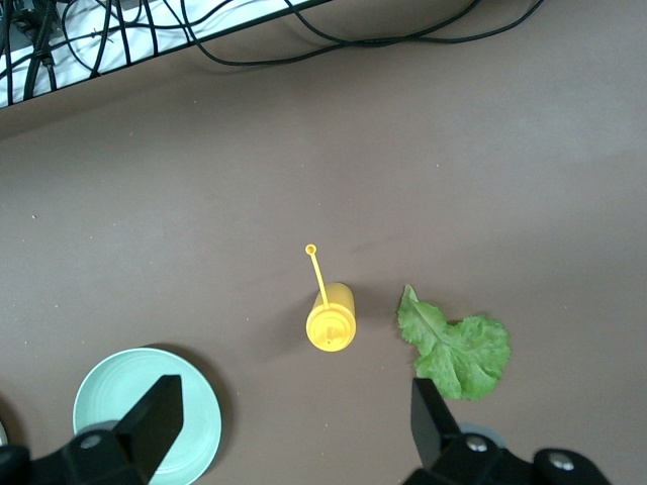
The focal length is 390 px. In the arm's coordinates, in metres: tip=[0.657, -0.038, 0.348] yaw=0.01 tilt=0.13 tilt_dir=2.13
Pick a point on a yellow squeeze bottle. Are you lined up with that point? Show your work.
Yellow squeeze bottle: at (331, 318)
Spot straight below the gripper: (327, 304)
Gap right in the picture ~ 0.004 m
Gap up in the picture ~ -0.011 m
Picture right, in the arm's axes = (cos(yaw), sin(yaw)) = (cos(0.01), sin(0.01)) = (1.000, 0.010)
Picture up, in the arm's axes = (-sin(yaw), cos(yaw)) = (-0.010, 1.000)
Move = gap right * picture right + gap up * picture up = 0.004 * (1.000, 0.010) + (-0.011) * (-0.010, 1.000) = (0.004, -0.011) m
New position = tip + move = (0.657, -0.038) + (0.004, -0.011) = (0.661, -0.049) m
Distance to move = sqrt(0.004**2 + (-0.011)**2) = 0.012 m
Lined up (within 0.02 m)? 0.012 < 0.02, so yes
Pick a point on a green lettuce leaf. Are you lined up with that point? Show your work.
Green lettuce leaf: at (463, 358)
Spot straight below the gripper: (327, 304)
Gap right in the picture ~ 0.164 m
Gap up in the picture ~ -0.092 m
Picture right, in the arm's axes = (cos(yaw), sin(yaw)) = (cos(0.01), sin(0.01)) = (1.000, 0.010)
Picture up, in the arm's axes = (-sin(yaw), cos(yaw)) = (-0.010, 1.000)
Move = gap right * picture right + gap up * picture up = 0.164 * (1.000, 0.010) + (-0.092) * (-0.010, 1.000) = (0.165, -0.090) m
New position = tip + move = (0.657, -0.038) + (0.165, -0.090) = (0.822, -0.128) m
Distance to move = sqrt(0.165**2 + (-0.090)**2) = 0.188 m
Lined up (within 0.02 m)? 0.188 >= 0.02, so no
